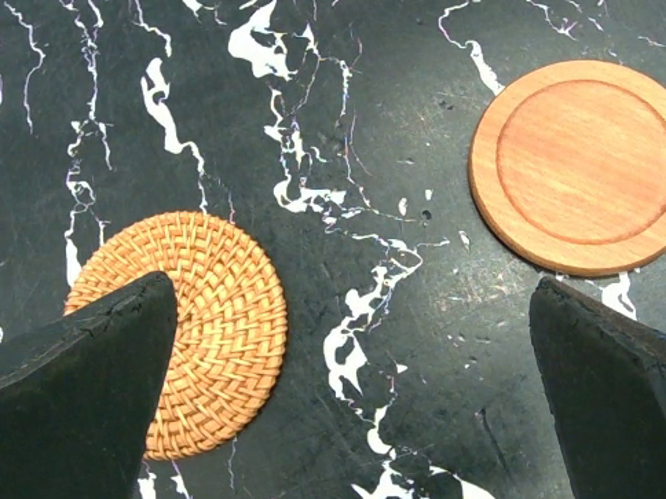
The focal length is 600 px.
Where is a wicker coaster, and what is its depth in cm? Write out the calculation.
Pixel: (187, 245)
Edges: (133, 224), (244, 425)
Size in the image = sqrt((244 - 133)^2 + (425 - 224)^2) = 230 px
Real size: about 9.7 cm
Depth = focal length * real size / size in the image = 600 * 9.7 / 230 = 25.3 cm
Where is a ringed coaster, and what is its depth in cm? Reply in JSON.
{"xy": [588, 146], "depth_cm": 23.5}
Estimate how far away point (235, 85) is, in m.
0.274
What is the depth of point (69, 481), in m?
0.095
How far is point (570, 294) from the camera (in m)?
0.125
